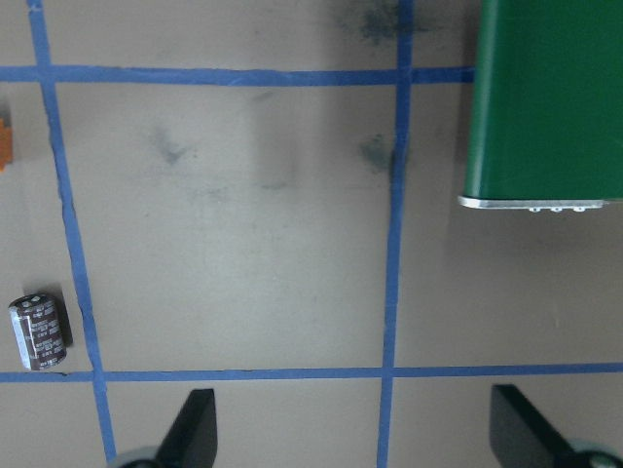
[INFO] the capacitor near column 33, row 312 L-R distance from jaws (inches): left by 8.5
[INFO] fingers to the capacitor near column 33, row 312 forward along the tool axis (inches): 6.5
